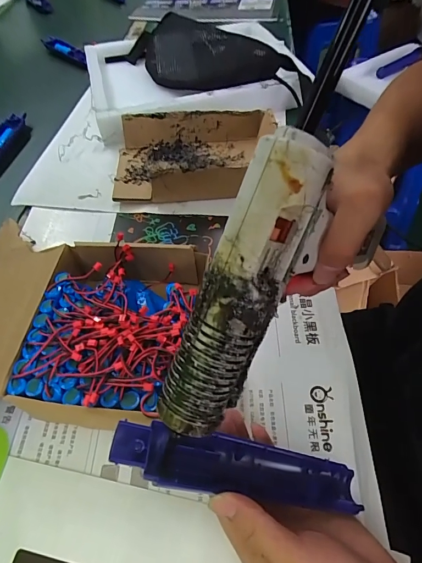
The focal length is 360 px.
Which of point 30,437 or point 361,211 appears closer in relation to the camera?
point 361,211

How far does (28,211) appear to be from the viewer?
47.3 centimetres

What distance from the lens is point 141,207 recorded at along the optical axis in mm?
469

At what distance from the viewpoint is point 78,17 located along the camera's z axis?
100.9 cm

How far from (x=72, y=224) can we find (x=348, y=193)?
0.36m

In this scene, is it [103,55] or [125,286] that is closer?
[125,286]

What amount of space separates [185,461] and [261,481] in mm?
52

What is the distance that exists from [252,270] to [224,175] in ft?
0.94

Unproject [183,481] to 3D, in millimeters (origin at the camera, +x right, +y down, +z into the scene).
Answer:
(-16, 120, 219)

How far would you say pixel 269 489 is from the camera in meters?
0.24

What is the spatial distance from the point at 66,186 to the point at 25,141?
0.16m

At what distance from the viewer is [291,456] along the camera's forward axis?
25.6 cm

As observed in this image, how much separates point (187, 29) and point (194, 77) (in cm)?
12.1

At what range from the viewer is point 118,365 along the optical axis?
27.5cm

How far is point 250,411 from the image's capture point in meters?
0.31

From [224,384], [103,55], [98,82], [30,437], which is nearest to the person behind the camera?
[224,384]

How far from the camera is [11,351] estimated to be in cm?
30.1

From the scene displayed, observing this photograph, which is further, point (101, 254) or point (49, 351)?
point (101, 254)

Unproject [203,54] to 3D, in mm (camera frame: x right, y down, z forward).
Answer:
(-13, -388, 623)

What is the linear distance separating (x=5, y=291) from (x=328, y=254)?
0.30 meters

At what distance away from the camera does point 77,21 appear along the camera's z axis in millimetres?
1011

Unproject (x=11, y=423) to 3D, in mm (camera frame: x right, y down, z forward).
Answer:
(-171, 122, 313)

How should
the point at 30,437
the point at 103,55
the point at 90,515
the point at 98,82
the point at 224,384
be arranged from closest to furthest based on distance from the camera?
1. the point at 224,384
2. the point at 90,515
3. the point at 30,437
4. the point at 98,82
5. the point at 103,55
